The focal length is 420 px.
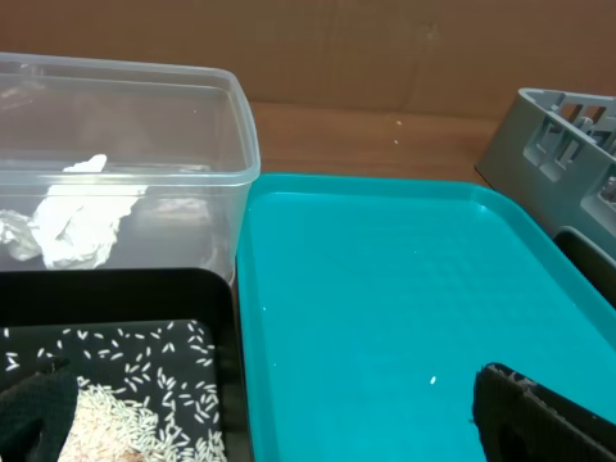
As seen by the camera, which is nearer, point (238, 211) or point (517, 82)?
point (238, 211)

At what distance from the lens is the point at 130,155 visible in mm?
401

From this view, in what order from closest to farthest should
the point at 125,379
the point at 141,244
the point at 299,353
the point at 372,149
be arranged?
the point at 125,379, the point at 141,244, the point at 299,353, the point at 372,149

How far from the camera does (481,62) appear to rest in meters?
0.63

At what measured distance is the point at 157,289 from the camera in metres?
0.26

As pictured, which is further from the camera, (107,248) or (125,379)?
(107,248)

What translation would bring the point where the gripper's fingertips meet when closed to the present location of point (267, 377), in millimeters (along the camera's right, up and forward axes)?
(-18, -58, 163)

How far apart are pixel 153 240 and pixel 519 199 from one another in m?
0.40

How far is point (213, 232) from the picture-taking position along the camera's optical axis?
0.27 meters

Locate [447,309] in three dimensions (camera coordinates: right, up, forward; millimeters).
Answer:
(110, -63, 339)

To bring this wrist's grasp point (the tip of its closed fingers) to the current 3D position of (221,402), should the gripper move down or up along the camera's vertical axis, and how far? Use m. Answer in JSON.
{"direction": "down", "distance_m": 0.066}

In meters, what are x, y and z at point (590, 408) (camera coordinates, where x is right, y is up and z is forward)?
(0.190, -0.120, 0.292)

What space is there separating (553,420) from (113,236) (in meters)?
0.25

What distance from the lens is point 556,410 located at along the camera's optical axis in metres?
0.07

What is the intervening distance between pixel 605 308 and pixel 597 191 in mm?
111

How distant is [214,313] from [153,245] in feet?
0.20

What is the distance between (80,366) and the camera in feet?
0.78

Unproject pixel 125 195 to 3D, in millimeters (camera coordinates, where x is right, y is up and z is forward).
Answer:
(-106, 20, 234)

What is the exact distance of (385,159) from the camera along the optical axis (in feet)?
1.73

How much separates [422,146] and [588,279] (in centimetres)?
26.1

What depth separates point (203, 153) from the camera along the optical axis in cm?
41.2

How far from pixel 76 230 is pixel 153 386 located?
0.11 metres

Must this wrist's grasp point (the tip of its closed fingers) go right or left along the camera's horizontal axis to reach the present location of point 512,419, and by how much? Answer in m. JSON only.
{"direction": "right", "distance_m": 0.048}

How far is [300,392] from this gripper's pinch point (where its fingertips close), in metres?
0.18

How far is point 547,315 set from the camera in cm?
35.7

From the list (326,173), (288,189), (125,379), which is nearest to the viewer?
(125,379)

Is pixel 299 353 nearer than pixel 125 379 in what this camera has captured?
No
